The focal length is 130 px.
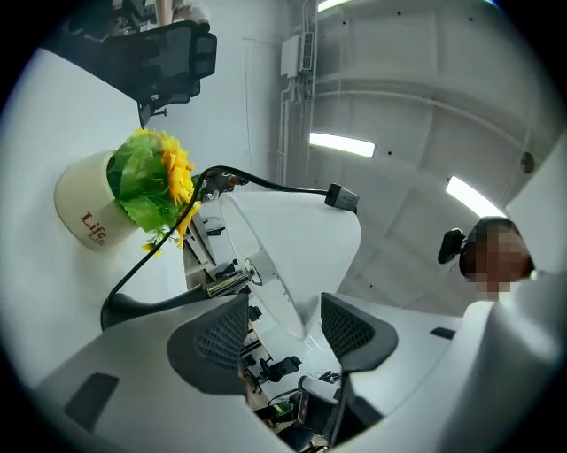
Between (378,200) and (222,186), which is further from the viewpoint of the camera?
(378,200)

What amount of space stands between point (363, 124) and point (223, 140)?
2815 mm

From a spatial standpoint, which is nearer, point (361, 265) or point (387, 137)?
point (387, 137)

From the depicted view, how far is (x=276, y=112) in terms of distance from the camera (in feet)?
8.564

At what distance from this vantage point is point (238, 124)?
2364 mm

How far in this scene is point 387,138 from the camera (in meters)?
1.740

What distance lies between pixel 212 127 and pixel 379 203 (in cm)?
371.1

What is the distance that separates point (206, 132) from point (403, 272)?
5076mm

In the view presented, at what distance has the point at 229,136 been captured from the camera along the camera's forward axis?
2417mm

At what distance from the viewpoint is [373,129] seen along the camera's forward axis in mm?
1855

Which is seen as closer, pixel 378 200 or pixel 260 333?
pixel 378 200

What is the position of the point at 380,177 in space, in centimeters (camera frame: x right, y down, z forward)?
(178.9, -96.1, 216.1)

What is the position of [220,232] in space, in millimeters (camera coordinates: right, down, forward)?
(-1581, 111, 3003)

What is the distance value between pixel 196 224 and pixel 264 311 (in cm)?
331.1

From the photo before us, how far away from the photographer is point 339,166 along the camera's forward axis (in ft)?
9.207

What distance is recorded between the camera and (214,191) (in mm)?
1556

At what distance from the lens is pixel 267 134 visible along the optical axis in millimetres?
2825

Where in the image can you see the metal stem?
[222, 284]
